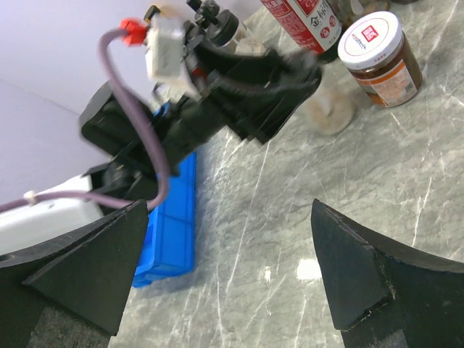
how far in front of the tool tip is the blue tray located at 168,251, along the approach Around 113 mm.
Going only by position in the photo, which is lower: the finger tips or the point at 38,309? The point at 38,309.
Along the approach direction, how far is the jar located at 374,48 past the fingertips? Around 192 mm.
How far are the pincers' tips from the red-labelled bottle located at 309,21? Around 337 mm.
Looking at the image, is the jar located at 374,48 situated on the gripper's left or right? Right.
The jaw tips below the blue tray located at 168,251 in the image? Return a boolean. False.
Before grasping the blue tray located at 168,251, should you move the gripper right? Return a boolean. False
